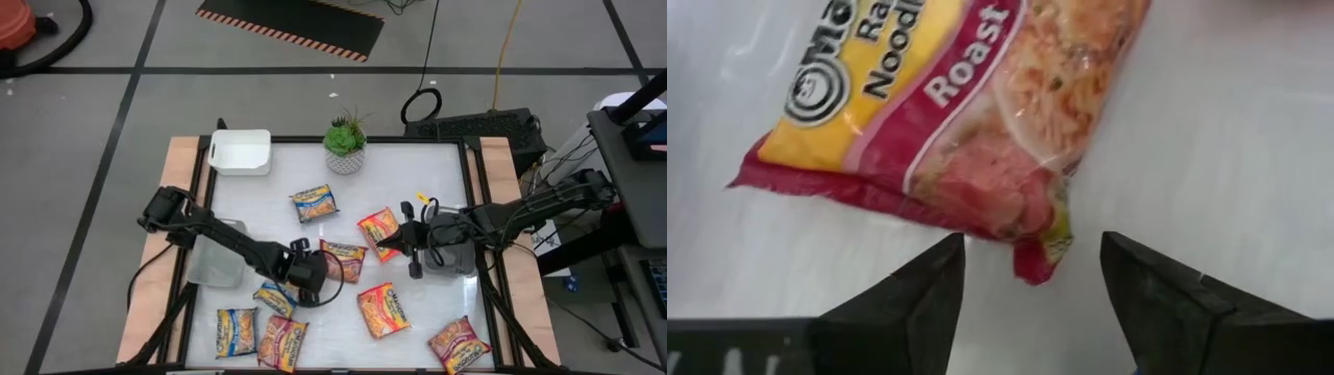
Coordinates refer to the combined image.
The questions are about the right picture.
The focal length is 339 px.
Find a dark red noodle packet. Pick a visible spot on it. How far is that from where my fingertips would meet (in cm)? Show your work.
Where the fingertips would meet: at (1034, 250), depth ≈ 11.0 cm
Dark red noodle packet: at (970, 116), depth ≈ 9.5 cm
Forward = object depth - fingertip depth = 9.5 - 11.0 = -1.5 cm
Right of the fingertips ≈ -1.9 cm
Down from the fingertips ≈ -4.0 cm
Total distance = √(forward² + right² + down²) = √((-1.5)² + (-1.9)² + (-4.0)²) = 4.7 cm
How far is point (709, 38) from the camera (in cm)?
14.4
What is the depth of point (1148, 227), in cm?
12.6
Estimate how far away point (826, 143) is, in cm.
10.0
